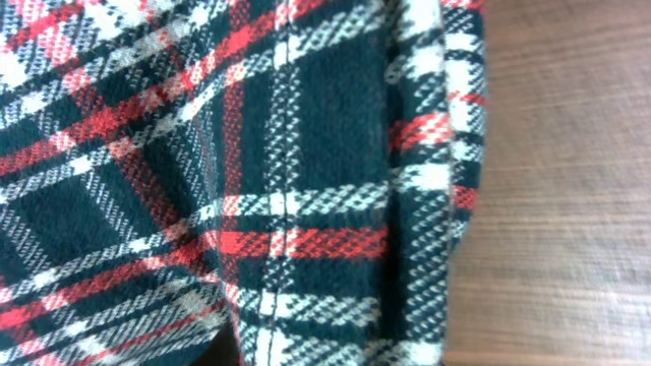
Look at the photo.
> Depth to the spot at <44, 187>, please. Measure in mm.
75
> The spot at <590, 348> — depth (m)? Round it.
0.09
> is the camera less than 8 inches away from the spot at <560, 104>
Yes.
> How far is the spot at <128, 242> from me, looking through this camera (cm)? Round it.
8
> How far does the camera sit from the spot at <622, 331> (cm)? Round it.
9
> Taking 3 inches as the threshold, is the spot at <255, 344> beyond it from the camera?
No.
